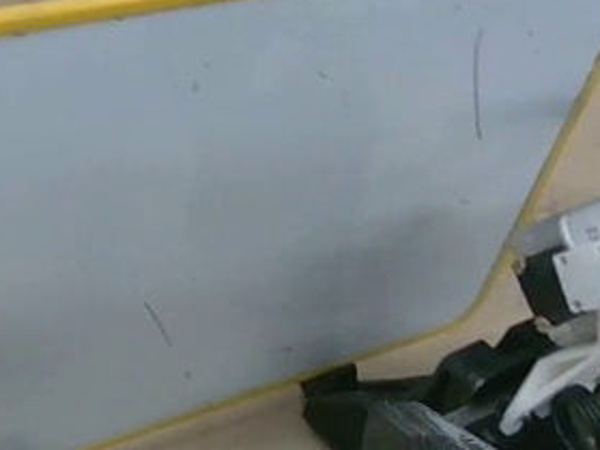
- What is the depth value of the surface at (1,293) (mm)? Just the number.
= 276
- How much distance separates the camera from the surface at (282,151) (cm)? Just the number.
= 30.6
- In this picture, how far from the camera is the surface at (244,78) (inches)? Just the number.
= 10.7
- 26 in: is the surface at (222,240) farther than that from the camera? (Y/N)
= N.
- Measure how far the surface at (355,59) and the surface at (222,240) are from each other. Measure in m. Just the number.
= 0.076
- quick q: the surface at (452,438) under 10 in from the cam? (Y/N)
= Y.
